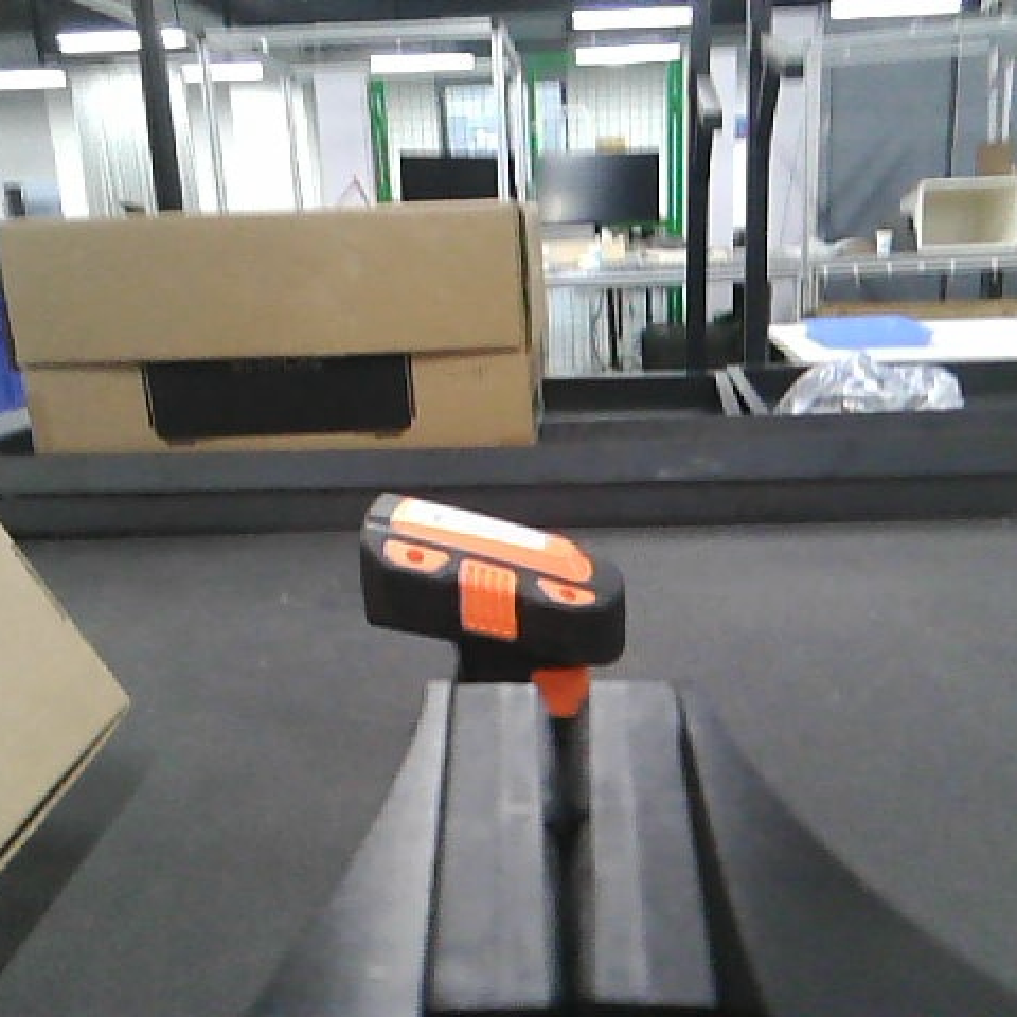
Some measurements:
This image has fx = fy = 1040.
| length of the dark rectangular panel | 250 mm |
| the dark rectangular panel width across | 71 mm |
